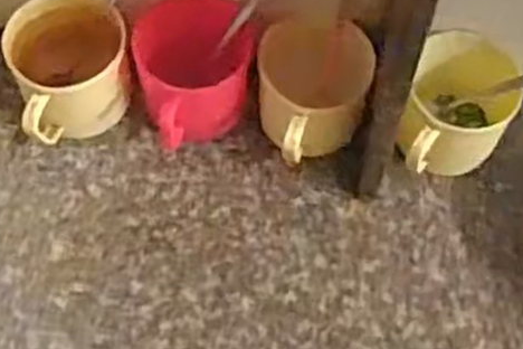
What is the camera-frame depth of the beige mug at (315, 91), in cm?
76.6
